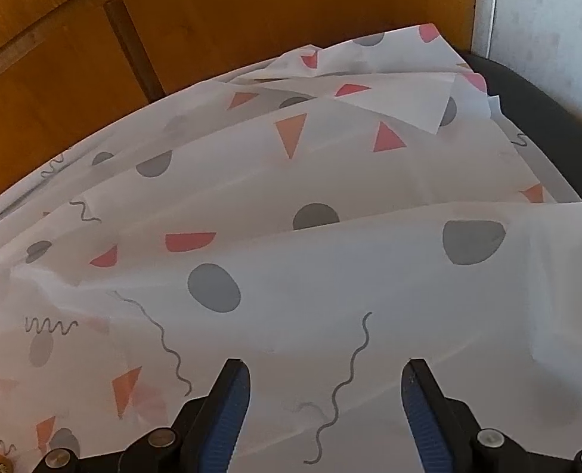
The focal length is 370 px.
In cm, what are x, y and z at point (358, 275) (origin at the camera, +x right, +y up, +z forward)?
(3.3, -1.9, 17.6)

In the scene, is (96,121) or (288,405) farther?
(96,121)

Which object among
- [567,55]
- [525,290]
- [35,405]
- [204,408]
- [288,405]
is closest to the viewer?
[204,408]

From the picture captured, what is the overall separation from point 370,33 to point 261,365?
35.4 centimetres

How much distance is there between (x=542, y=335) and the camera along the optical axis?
0.15 meters

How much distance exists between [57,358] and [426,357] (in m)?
0.26

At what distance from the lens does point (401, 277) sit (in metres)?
0.17

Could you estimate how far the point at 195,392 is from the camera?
0.19 metres

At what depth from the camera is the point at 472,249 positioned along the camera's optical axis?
0.512 feet

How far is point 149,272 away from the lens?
0.21 m

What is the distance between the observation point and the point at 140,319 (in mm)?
223

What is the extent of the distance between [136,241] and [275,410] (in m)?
0.16

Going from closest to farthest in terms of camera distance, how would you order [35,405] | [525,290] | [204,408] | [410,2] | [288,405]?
[204,408], [525,290], [288,405], [35,405], [410,2]

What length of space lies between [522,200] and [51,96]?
428mm

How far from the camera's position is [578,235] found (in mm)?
146

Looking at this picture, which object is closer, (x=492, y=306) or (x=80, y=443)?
(x=492, y=306)

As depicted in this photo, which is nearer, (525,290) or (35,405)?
(525,290)

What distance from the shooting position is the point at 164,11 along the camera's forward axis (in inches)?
11.01

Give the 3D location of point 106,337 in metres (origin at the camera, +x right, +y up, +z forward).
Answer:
(-0.131, -0.067, 0.227)

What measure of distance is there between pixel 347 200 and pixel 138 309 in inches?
6.17

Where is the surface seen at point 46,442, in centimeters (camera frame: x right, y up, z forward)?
(-18.0, -13.9, 18.8)

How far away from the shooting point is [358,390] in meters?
0.17

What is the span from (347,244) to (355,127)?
0.13m
